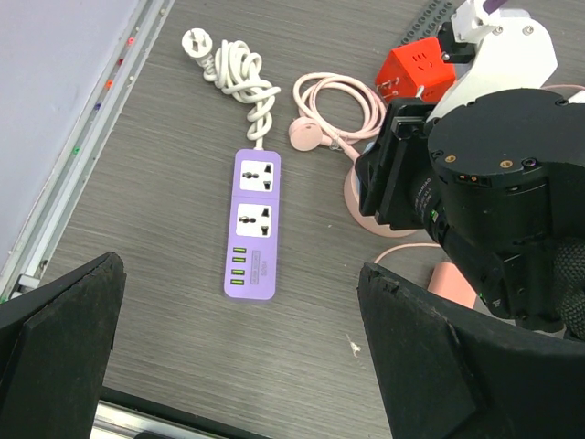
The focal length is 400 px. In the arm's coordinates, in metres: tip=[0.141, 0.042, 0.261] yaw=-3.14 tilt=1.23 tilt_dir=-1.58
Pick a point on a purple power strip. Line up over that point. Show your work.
Purple power strip: pixel (251, 249)
Spot straight below the gripper: (235, 332)
Gap right in the picture ≈ 0.014 m
Gap up in the picture ≈ 0.076 m
Picture right, in the arm's axes = (cos(yaw), sin(yaw)) = (cos(-3.14), sin(-3.14)) = (-1.000, -0.002)
Picture up, in the arm's axes = (-sin(yaw), cos(yaw)) = (0.002, -1.000)
Move = gap right × picture right + gap up × picture up = 0.014 × (-1.000, -0.002) + 0.076 × (0.002, -1.000) = (-0.014, -0.076) m
New position = tip + move = (0.141, 0.042) + (-0.014, -0.076) = (0.127, -0.034) m
Length of the move = √((-0.014)² + (-0.076)²) = 0.077 m
Lined up to begin with (within 0.02 m)? 0.077 ≥ 0.02, so no
